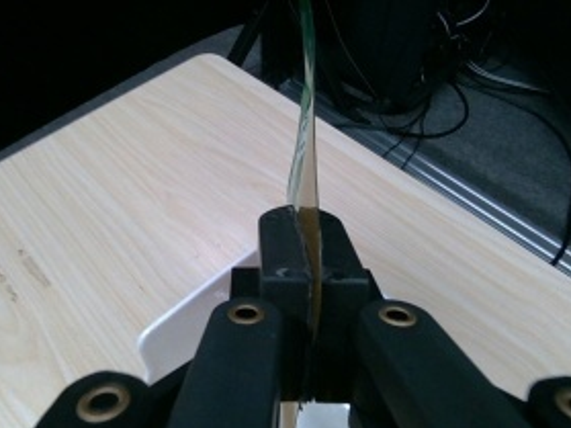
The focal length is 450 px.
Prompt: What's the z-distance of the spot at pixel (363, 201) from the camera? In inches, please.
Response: approx. 16.2 in

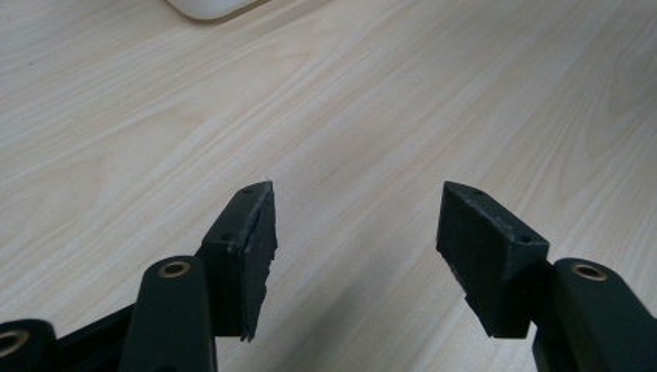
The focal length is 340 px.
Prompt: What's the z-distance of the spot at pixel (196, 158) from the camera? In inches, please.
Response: approx. 6.8 in

